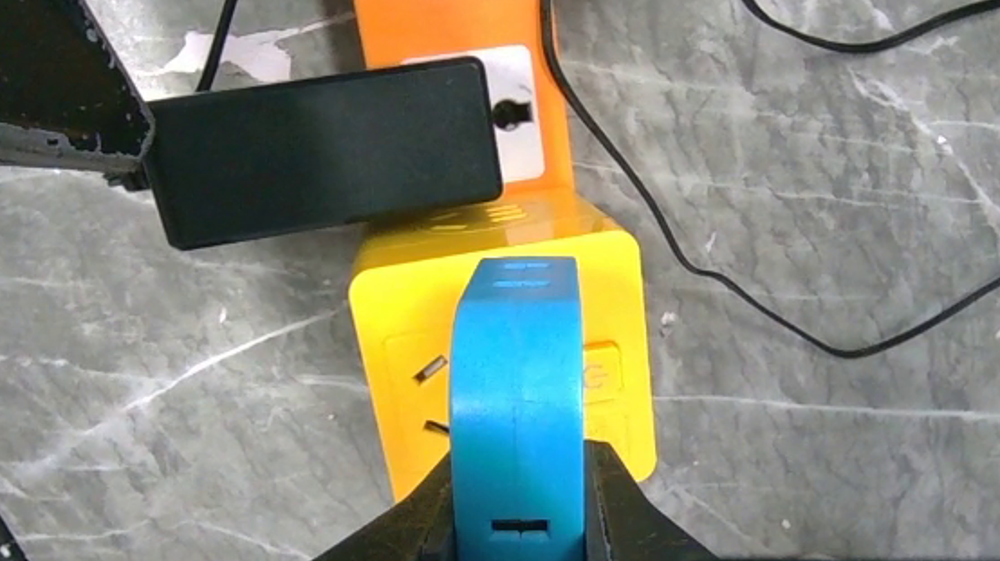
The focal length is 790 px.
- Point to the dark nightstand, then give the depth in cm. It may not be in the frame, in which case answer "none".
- none
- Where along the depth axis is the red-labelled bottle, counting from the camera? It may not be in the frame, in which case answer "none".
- none
